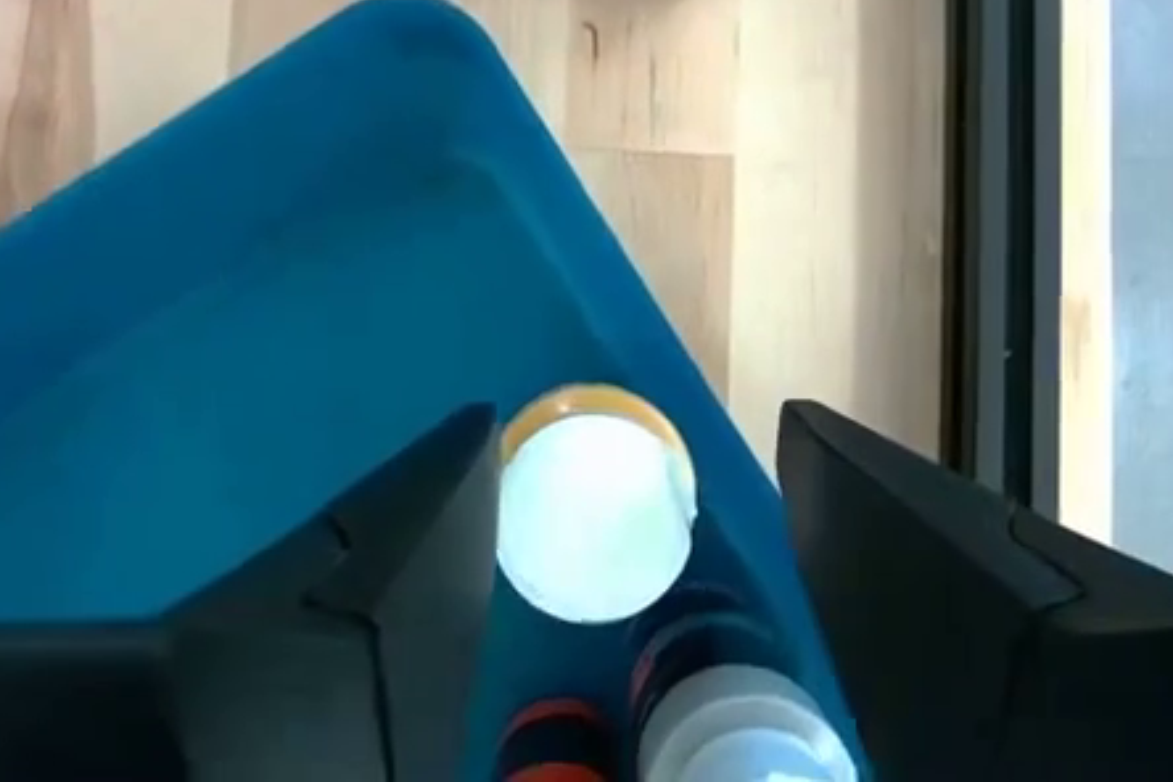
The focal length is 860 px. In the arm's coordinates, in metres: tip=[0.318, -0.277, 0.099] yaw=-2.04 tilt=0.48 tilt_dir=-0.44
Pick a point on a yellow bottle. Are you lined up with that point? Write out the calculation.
Yellow bottle: pixel (598, 513)
Spot straight below the gripper: (657, 444)
Gap right in the picture ~ -0.008 m
Gap up in the picture ~ -0.009 m
Picture right, in the arm's axes = (cos(yaw), sin(yaw)) = (cos(-2.04), sin(-2.04)) = (-0.452, -0.892)
Picture up, in the arm's axes = (-sin(yaw), cos(yaw)) = (0.892, -0.452)
Move = gap right * picture right + gap up * picture up = -0.008 * (-0.452, -0.892) + (-0.009) * (0.892, -0.452) = (-0.004, 0.011) m
New position = tip + move = (0.318, -0.277) + (-0.004, 0.011) = (0.314, -0.266) m
Distance to move = sqrt((-0.004)**2 + 0.011**2) = 0.012 m
Lined up (within 0.02 m)? 0.012 < 0.02, so yes
